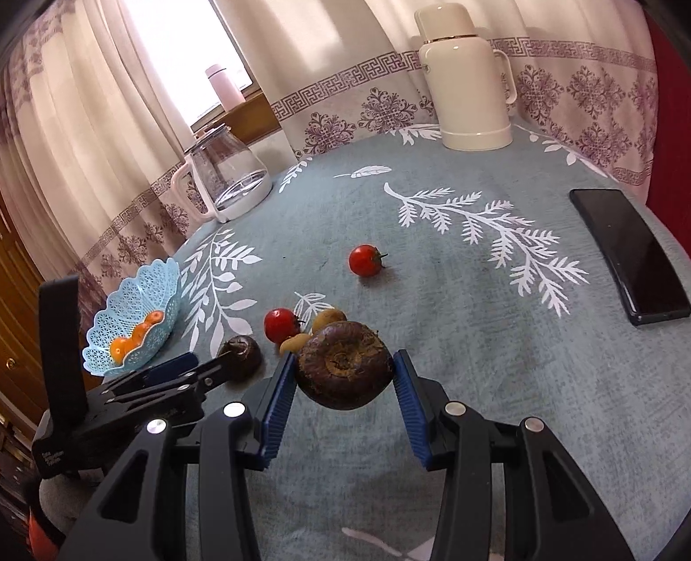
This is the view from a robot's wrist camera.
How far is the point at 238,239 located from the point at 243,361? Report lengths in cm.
~27 centimeters
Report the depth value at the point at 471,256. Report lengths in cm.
Depth: 21 centimeters.
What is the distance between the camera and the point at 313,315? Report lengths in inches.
Somewhere near 9 inches.
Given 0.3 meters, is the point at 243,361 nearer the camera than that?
Yep
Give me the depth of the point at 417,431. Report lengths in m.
The point at 417,431 sits about 0.07 meters away.
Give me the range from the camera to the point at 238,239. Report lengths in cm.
42 centimeters from the camera.
